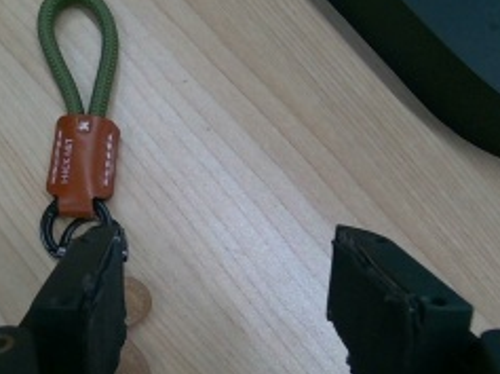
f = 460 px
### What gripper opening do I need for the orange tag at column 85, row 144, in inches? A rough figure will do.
1

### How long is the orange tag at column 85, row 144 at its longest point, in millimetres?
40

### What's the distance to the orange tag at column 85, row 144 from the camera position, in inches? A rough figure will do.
7

